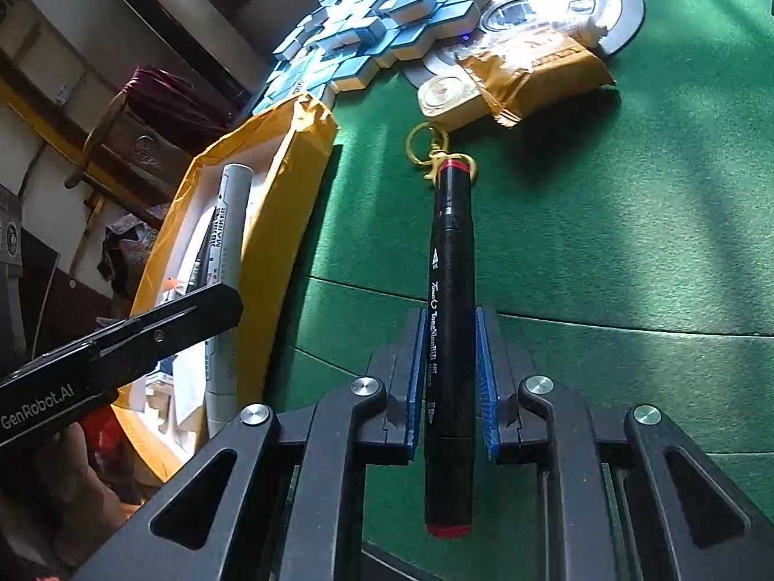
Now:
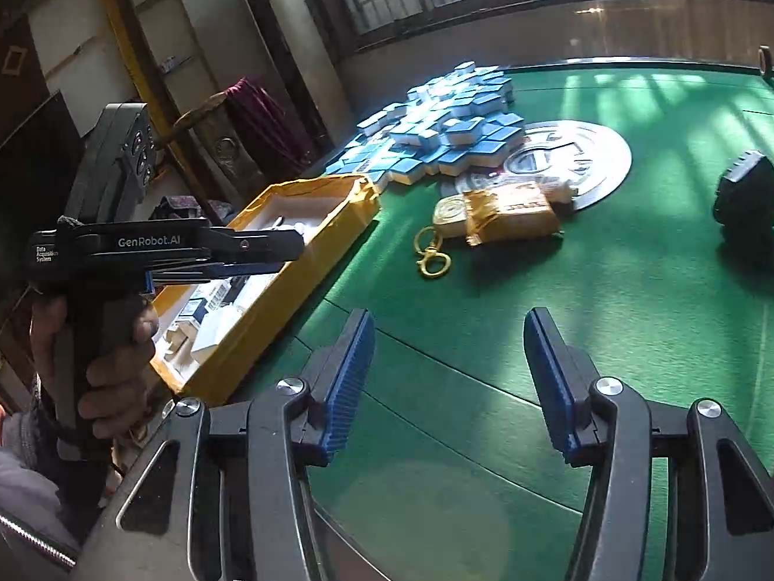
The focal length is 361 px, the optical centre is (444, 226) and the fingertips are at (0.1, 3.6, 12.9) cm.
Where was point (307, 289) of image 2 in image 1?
[285, 268]
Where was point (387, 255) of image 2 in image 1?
[372, 184]
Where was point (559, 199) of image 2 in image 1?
[587, 43]
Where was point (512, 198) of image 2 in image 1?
[534, 51]
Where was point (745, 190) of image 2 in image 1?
out of view
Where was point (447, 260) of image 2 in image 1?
[469, 160]
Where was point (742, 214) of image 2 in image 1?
out of view
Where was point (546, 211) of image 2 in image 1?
[588, 56]
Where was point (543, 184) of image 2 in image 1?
[557, 29]
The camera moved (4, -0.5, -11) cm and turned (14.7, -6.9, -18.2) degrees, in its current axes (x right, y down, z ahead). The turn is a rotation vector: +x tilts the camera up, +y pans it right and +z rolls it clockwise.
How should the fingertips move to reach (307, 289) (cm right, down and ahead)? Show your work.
Same point in image 1: (285, 268)
Lens distortion: too large to triangulate
Depth by eye: about 32.9 cm
Right of the camera: about -13.3 cm
Down from the camera: about 6.1 cm
From the fingertips = (right, down, depth) - fingertips = (-13.3, 6.1, 32.9) - (0.1, 3.6, 12.9) = (-13.4, 2.5, 20.0) cm
Between the fingers? no
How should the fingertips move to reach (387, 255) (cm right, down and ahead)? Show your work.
Same point in image 1: (372, 184)
Lens distortion: small
Without the rotation = (372, 184) rotated by (-14.7, 6.9, 18.2) degrees = (418, 262)
Shift in x = 418 - 387 = 31 px
Pixels from centre = 418 - 444 = -26 px
Depth = (focal length * move right - pixels from centre * move ahead) / shift = (361 * 4 - (-26) * (-11)) / 31 = (1444 - 286) / 31 = 1158 / 31 = 37.4 cm
Right of the camera = (x - centre x) * depth / focal length = (387 - 444) * 37.4 / 361 = -5.9 cm
Down from the camera = (y - centre y) * depth / focal length = (255 - 226) * 37.4 / 361 = 3.0 cm
From the fingertips = (right, down, depth) - fingertips = (-5.9, 3.0, 37.4) - (0.1, 3.6, 12.9) = (-6.0, -0.6, 24.5) cm
Between the fingers? no
